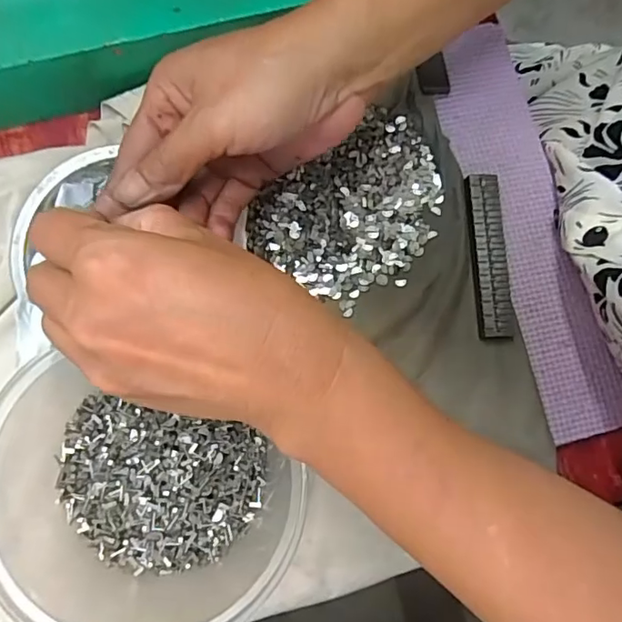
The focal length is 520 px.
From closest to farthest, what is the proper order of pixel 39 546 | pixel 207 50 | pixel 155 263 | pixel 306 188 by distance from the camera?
pixel 155 263 < pixel 207 50 < pixel 39 546 < pixel 306 188

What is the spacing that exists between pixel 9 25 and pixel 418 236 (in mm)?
253

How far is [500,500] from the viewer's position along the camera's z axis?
186 millimetres

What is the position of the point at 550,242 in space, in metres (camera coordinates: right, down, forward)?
(0.148, -0.042, 0.323)

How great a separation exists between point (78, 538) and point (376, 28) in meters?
0.279

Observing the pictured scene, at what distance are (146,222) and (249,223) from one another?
108mm

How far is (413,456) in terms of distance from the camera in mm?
180

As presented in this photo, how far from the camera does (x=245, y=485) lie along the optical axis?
0.915 feet

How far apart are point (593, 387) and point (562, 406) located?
2.2 cm

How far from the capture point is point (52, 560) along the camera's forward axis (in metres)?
0.243

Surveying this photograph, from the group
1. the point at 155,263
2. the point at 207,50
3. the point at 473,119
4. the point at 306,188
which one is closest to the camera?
the point at 155,263

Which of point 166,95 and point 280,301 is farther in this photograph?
point 166,95

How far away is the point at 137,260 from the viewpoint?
0.538 ft

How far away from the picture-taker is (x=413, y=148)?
0.322m

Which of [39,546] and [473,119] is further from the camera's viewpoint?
[473,119]

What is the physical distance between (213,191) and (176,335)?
0.377ft

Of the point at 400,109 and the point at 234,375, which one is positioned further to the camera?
the point at 400,109

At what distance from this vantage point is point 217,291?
0.172 metres

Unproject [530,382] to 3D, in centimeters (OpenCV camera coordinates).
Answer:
(12.7, 4.1, 30.3)

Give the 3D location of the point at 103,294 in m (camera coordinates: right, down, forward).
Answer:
(-0.064, -0.005, 0.162)

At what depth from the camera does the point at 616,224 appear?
0.265 meters

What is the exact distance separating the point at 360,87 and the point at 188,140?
79mm

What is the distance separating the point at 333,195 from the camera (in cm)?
30.8
